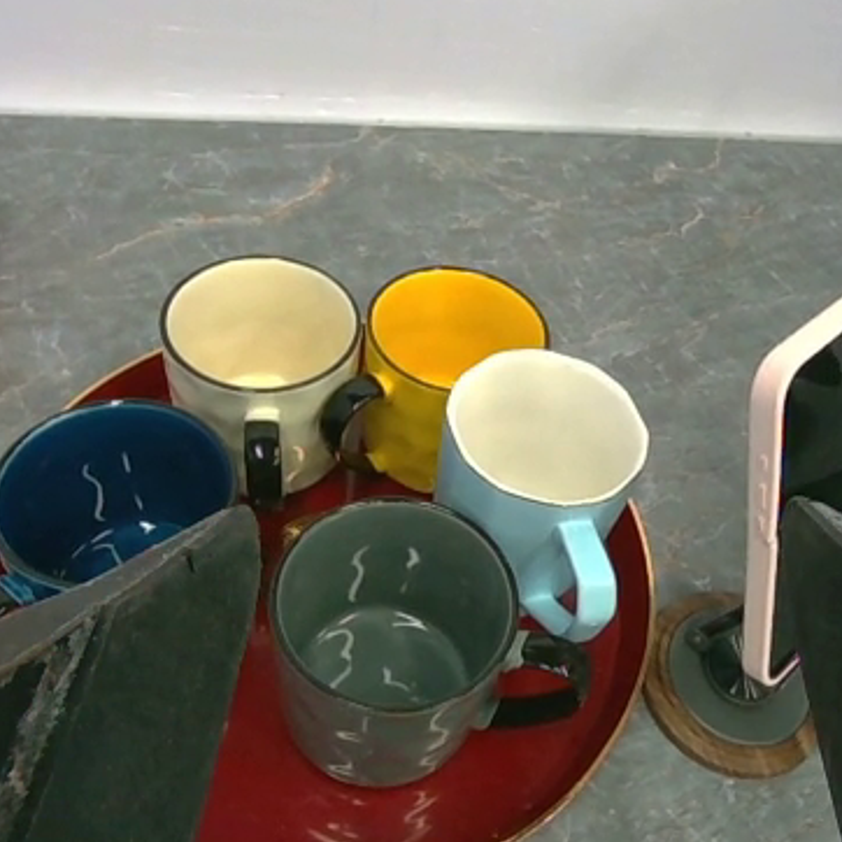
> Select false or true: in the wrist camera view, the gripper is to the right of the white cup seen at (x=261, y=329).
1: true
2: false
1
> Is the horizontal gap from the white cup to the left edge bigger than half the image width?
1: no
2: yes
1
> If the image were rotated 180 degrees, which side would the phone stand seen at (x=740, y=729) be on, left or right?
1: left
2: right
1
